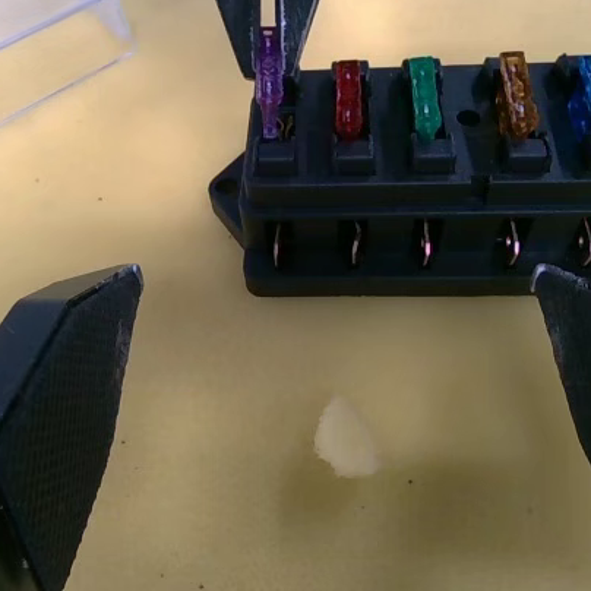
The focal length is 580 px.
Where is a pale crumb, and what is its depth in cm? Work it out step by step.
Location: (345, 435)
Edge pixels: (326, 405), (362, 477)
Size in pixels = √((362 - 326)² + (477 - 405)²) = 80 px
Physical size ≈ 1.5 cm
Depth = focal length · physical size / size in pixels = 580 · 1.5 / 80 = 10.9 cm
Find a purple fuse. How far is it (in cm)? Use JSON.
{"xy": [271, 81], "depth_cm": 11.0}
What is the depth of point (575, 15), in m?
0.180
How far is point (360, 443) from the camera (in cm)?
10.7
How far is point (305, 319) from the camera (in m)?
0.124
